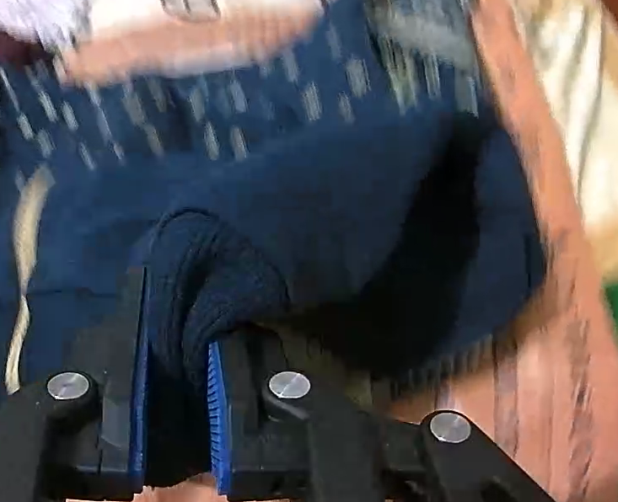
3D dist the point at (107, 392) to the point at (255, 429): 25 millimeters
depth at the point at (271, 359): 95 millimeters
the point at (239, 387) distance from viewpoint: 86 millimeters
